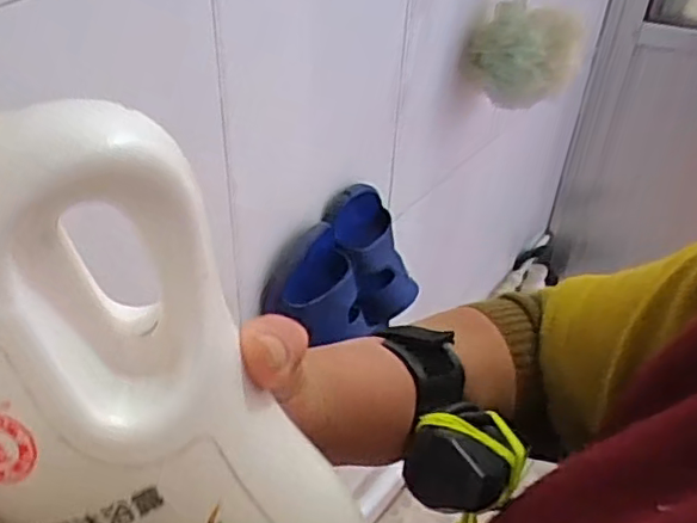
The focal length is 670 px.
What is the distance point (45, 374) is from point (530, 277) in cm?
148.6

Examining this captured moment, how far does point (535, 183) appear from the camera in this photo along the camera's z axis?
61.75 inches

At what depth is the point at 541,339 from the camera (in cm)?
39.5

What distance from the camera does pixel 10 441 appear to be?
158 mm

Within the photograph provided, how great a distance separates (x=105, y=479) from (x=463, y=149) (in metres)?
1.331

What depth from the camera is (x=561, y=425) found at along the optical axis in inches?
15.48

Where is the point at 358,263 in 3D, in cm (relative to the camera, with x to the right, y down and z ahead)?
(0.3, 0.2, 79.4)

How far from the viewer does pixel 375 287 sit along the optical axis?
810 mm

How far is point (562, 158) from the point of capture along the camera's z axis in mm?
1521

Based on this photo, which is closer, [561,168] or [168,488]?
[168,488]

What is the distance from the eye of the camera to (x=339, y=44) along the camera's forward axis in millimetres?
1097

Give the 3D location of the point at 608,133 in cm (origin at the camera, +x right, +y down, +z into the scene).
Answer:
(49.6, -25.8, 150.0)

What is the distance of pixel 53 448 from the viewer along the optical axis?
0.162 metres

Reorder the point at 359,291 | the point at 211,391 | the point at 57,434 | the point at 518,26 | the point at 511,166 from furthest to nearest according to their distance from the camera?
the point at 511,166 > the point at 518,26 > the point at 359,291 > the point at 211,391 > the point at 57,434

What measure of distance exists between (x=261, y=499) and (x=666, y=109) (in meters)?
1.452

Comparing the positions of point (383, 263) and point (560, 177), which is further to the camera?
point (560, 177)

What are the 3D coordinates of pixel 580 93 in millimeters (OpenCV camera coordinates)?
(420, -320, 1413)

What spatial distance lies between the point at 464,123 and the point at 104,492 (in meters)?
1.273

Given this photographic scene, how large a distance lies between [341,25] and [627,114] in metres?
0.677

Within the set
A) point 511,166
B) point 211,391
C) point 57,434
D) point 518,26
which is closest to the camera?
point 57,434

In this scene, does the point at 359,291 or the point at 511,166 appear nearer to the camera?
the point at 359,291

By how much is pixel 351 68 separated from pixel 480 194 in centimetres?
51.1

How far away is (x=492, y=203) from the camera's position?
1.589 m
